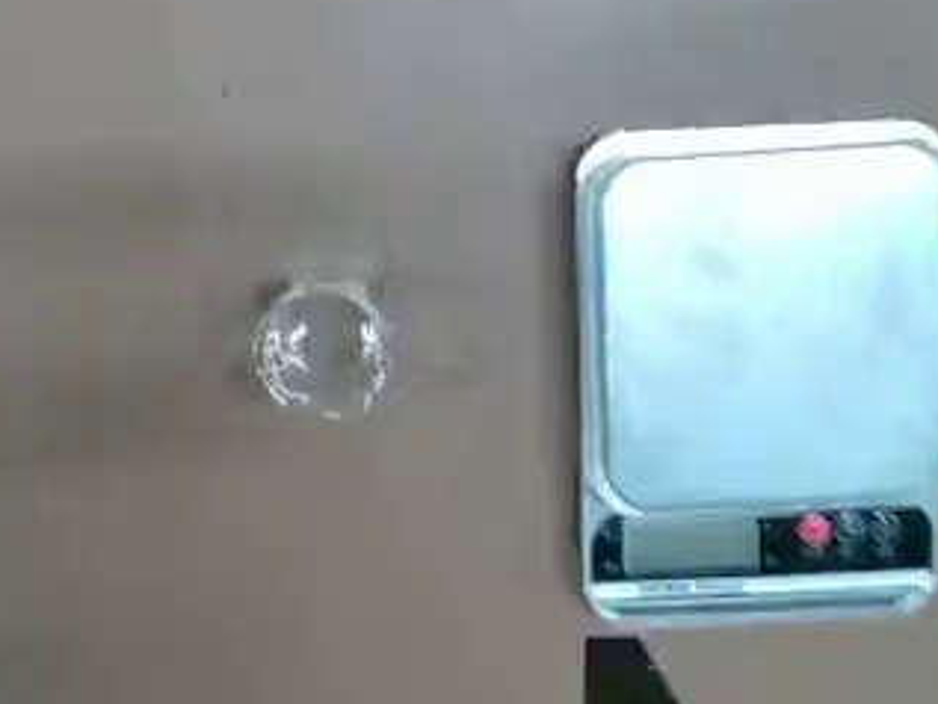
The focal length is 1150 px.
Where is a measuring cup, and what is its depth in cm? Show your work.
Position in the image: (324, 350)
Edge pixels: (319, 273), (319, 412)
Size in the image = 412 - 273 = 139 px
Physical size ~ 5.9 cm
Distance from the camera = focal length * physical size / size in the image = 1150 * 5.9 / 139 = 48.8 cm
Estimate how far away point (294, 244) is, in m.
0.473
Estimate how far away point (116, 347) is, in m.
0.480
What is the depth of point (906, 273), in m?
0.436
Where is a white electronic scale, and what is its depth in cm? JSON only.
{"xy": [767, 368], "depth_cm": 44.2}
